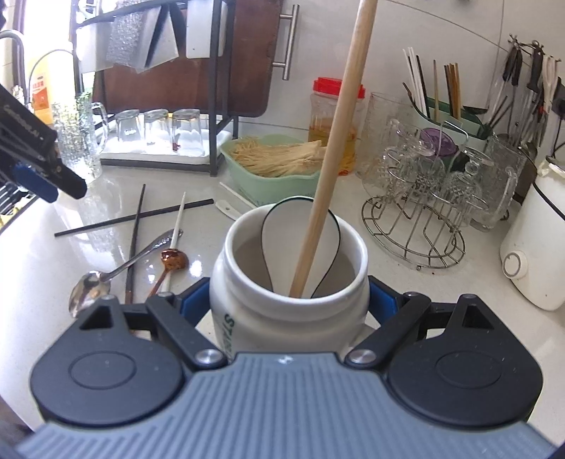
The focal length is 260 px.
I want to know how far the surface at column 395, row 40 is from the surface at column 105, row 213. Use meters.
0.580
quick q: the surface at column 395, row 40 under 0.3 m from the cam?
no
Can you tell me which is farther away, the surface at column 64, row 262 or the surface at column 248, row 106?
surface at column 248, row 106
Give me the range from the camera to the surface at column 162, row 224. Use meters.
0.308
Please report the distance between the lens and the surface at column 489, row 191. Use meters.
0.302
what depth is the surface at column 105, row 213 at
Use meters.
0.307
